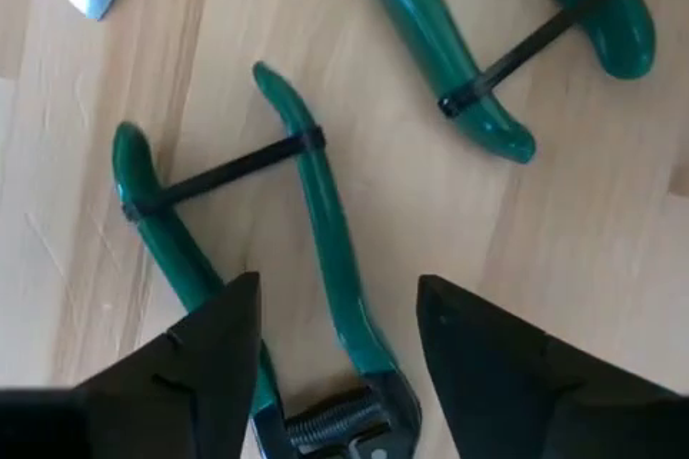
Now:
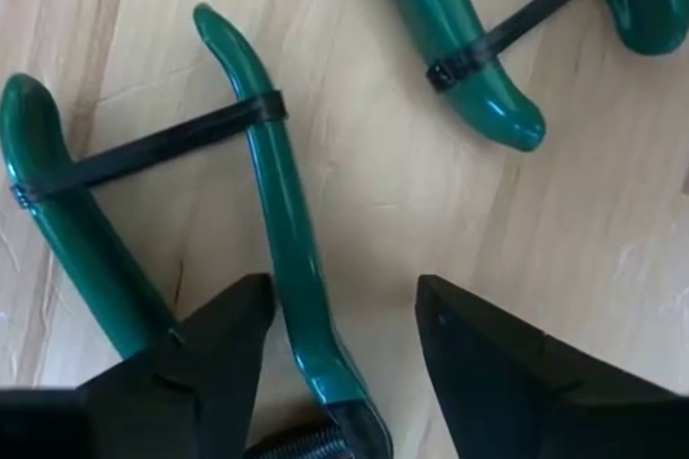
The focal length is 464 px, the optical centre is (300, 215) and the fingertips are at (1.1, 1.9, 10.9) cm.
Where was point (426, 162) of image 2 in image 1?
[442, 176]
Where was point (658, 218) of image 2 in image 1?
[648, 215]
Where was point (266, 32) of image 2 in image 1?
[307, 78]
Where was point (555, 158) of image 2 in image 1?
[552, 167]
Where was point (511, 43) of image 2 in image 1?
[503, 78]
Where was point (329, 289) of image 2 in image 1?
[364, 281]
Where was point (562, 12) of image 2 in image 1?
[551, 46]
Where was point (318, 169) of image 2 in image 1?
[353, 185]
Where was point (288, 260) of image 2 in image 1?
[330, 259]
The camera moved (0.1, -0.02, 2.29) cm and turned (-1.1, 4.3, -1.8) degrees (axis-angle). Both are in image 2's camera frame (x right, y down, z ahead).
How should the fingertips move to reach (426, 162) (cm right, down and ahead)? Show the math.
In image 1: (442, 176)
Lens distortion: small
Corrected for the turn = (442, 176) rotated by (1.1, -4.3, 1.8) degrees = (406, 172)
Disparity in x = 406 - 426 = -20 px
Pixels from centre = 406 - 300 = 106 px
Depth = (focal length · move right - pixels from centre · move ahead) / disparity = (464 · 0.1 - 106 · 2.29) / (-20) = (46.4 - 242.74) / (-20) = -196.34 / (-20) = 9.8 cm
Right of the camera = (x - centre x) · depth / focal length = (426 - 300) · 9.8 / 464 = 2.7 cm
Down from the camera = (y - centre y) · depth / focal length = (162 - 215) · 9.8 / 464 = -1.1 cm
Offset = (right, down, depth) - fingertips = (2.7, -1.1, 9.8) - (1.1, 1.9, 10.9) = (1.6, -3.0, -1.1) cm
Would the fingertips close on that exact spot? no
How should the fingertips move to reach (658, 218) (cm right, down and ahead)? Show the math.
In image 1: (648, 215)
Lens distortion: small
Corrected for the turn = (648, 215) rotated by (1.1, -4.3, 1.8) degrees = (596, 216)
Disparity in x = 596 - 658 = -62 px
Pixels from centre = 596 - 300 = 296 px
Depth = (focal length · move right - pixels from centre · move ahead) / disparity = (464 · 0.1 - 296 · 2.29) / (-62) = (46.4 - 677.84) / (-62) = -631.44 / (-62) = 10.2 cm
Right of the camera = (x - centre x) · depth / focal length = (658 - 300) · 10.2 / 464 = 7.9 cm
Down from the camera = (y - centre y) · depth / focal length = (218 - 215) · 10.2 / 464 = 0.1 cm
Offset = (right, down, depth) - fingertips = (7.9, 0.1, 10.2) - (1.1, 1.9, 10.9) = (6.8, -1.8, -0.7) cm
Would the fingertips close on that exact spot? no
